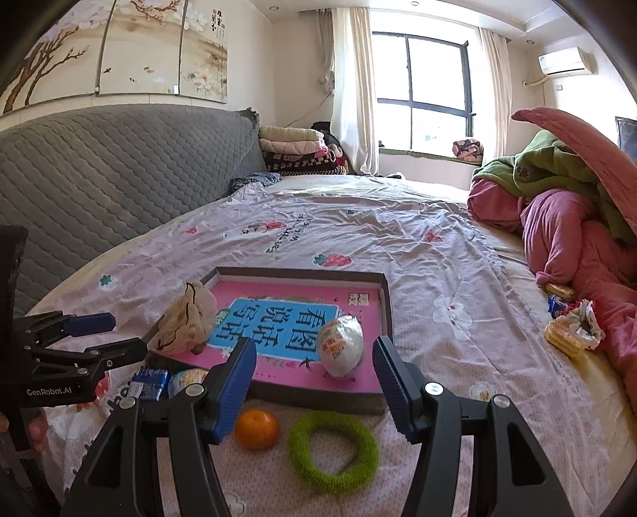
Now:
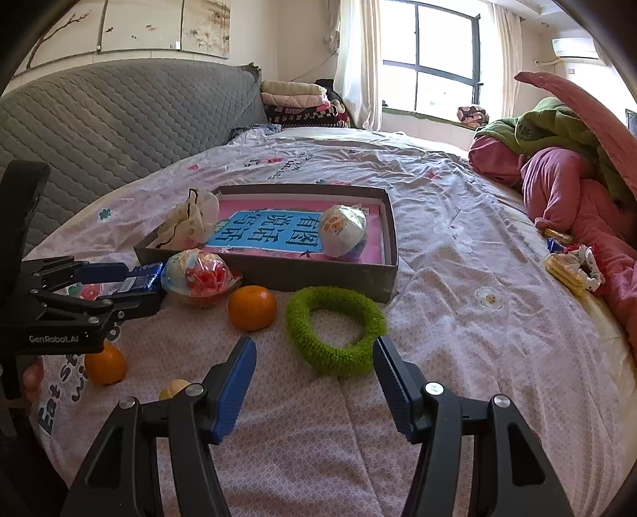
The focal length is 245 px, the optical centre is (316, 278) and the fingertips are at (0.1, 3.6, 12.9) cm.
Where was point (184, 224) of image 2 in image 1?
[184, 328]
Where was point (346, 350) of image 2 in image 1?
[341, 478]
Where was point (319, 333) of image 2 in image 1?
[318, 455]
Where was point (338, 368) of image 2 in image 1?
[334, 491]
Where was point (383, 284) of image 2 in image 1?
[379, 404]
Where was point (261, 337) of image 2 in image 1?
[267, 456]
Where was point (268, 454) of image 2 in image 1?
out of view
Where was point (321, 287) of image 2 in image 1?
[320, 412]
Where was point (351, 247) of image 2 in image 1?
[348, 370]
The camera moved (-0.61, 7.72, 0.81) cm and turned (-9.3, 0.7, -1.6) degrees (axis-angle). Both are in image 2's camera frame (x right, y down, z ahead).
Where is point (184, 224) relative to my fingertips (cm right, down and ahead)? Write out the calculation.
Same point in image 1: (184, 328)
Lens distortion: too large to triangulate
Depth by eye ~ 25.6 cm
Right of the camera ~ -15.7 cm
Down from the camera ~ -6.5 cm
From the fingertips = (right, down, depth) - fingertips = (-15.7, -6.5, 25.6) - (0.1, 3.6, 12.9) = (-15.8, -10.1, 12.7) cm
Would the fingertips close on that exact spot? no
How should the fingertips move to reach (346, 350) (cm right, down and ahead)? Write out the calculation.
Same point in image 1: (341, 478)
Lens distortion: too large to triangulate
Depth by eye ~ 14.6 cm
Right of the camera ~ 1.9 cm
Down from the camera ~ 4.5 cm
From the fingertips = (right, down, depth) - fingertips = (1.9, 4.5, 14.6) - (0.1, 3.6, 12.9) = (1.8, 0.9, 1.7) cm
Would the fingertips close on that exact spot? maybe
